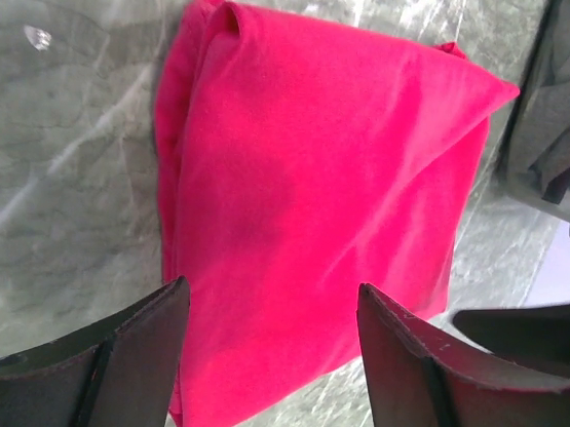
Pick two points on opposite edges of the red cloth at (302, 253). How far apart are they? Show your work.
True span ≈ 19.3 cm
Edges: (270, 404), (351, 28)
Span in the image = √((351 - 270)² + (404 - 28)²) = 385 px
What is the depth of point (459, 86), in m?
0.221
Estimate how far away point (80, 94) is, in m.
0.138
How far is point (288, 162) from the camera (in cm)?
16.9
